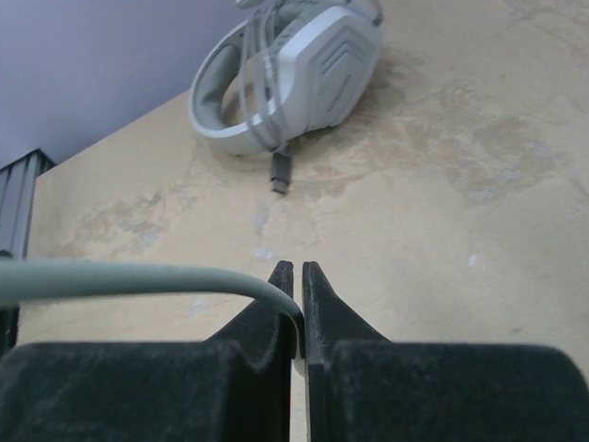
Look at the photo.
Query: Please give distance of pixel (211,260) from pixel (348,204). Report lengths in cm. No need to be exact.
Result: roughly 13 cm
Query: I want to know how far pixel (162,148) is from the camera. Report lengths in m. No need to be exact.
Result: Around 0.50 m.
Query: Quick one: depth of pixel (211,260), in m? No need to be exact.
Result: Roughly 0.36 m from the viewpoint.
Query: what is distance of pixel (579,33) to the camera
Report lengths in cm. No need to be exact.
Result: Its depth is about 37 cm.
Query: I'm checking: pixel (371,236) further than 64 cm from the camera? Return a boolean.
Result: False
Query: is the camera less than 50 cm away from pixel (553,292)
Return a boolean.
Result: True
